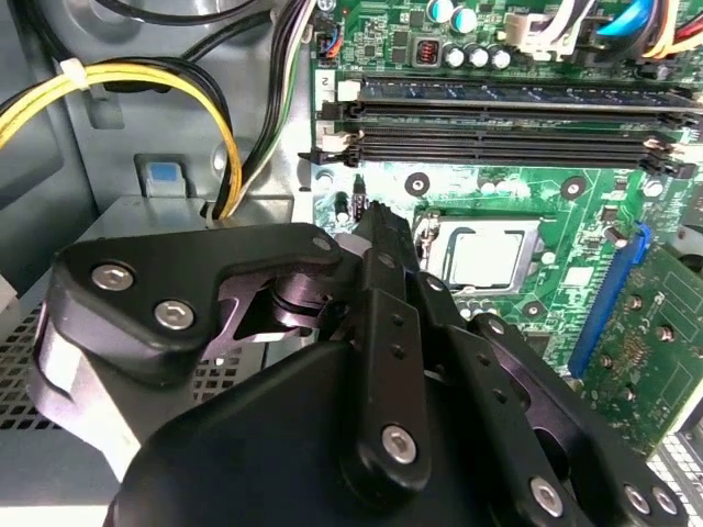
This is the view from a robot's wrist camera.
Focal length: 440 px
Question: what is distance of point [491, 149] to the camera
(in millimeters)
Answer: 191 mm

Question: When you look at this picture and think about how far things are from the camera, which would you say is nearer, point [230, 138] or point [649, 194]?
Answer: point [230, 138]

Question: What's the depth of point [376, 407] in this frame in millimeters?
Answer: 69 mm

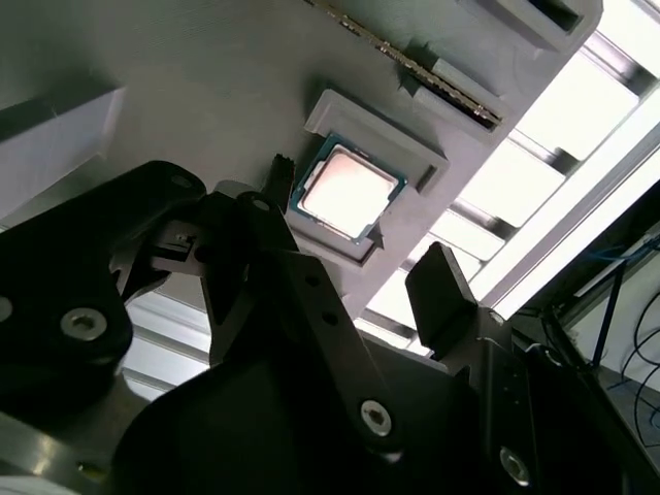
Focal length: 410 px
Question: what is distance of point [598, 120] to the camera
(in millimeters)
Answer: 170 mm

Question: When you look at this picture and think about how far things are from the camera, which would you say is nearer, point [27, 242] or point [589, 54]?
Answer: point [27, 242]

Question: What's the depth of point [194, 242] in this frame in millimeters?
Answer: 104 mm

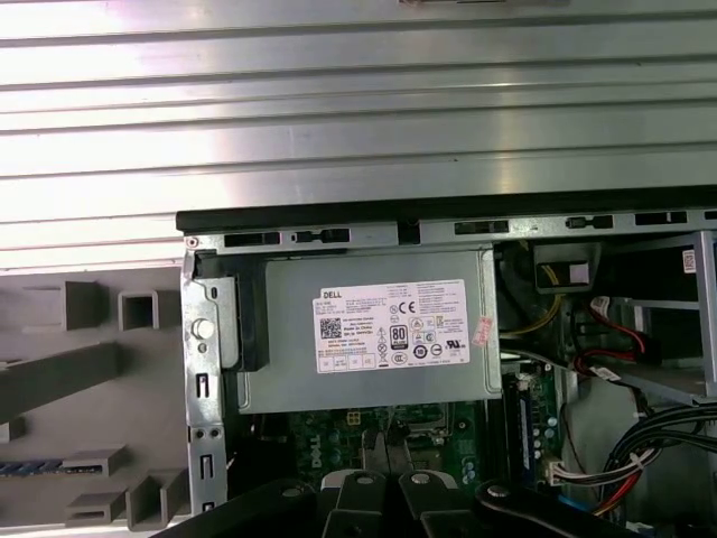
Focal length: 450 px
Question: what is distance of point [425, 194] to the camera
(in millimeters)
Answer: 387 mm

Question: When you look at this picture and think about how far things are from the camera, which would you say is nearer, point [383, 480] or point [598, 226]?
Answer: point [383, 480]

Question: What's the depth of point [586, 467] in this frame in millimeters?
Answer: 369 mm

